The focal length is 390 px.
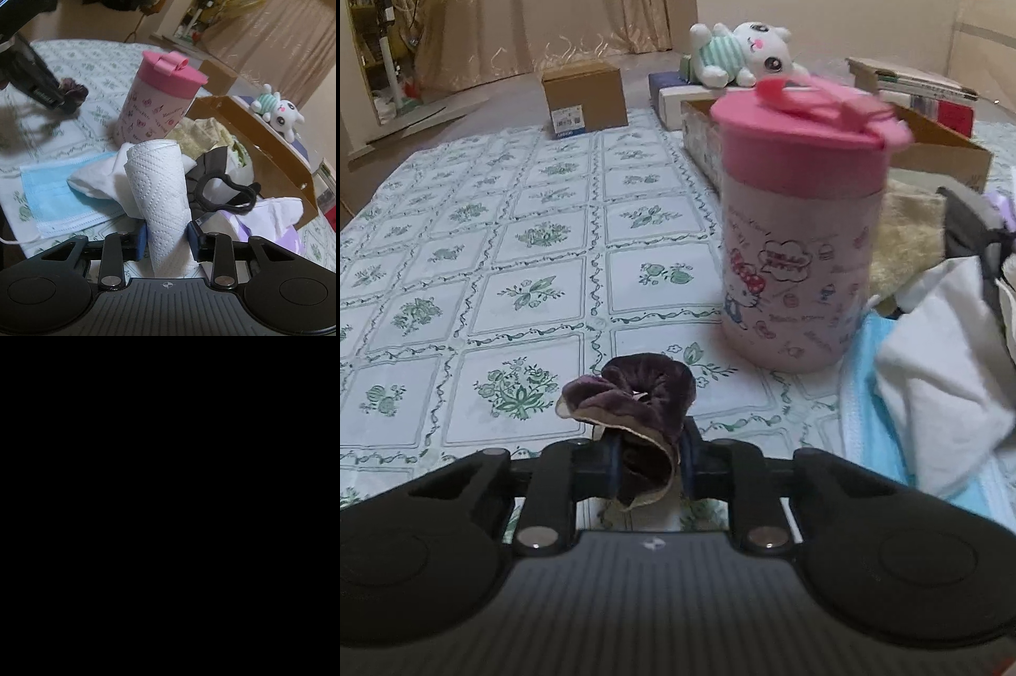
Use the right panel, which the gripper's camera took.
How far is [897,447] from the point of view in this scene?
0.172 metres

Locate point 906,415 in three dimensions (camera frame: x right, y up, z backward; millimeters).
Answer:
(114, -38, -169)

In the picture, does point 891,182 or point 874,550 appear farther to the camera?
point 891,182

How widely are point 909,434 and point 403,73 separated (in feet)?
7.782

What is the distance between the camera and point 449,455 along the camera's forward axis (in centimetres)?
18.2

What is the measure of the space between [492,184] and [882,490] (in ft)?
1.674

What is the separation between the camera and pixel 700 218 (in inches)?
13.07

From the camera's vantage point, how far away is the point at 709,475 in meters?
0.099

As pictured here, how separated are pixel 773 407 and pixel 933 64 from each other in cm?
197.8

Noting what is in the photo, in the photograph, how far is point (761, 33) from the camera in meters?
0.466

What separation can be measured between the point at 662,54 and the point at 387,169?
1.351 meters

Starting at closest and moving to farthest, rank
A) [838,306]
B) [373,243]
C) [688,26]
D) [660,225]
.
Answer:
[838,306]
[660,225]
[373,243]
[688,26]

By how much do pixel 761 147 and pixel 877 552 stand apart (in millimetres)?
142

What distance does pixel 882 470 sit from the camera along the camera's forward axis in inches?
6.54

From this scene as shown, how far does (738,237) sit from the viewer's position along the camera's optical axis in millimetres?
182

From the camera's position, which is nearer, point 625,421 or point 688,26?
point 625,421

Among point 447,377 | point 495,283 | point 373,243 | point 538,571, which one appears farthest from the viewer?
point 373,243

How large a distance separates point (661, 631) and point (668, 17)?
7.087 feet

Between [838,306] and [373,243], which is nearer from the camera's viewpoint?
[838,306]

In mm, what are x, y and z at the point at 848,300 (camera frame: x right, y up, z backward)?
(87, 19, -186)

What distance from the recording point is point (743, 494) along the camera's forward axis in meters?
0.078

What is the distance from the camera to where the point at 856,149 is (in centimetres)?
12.6

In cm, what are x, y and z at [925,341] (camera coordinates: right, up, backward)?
(12.7, -0.3, -17.3)
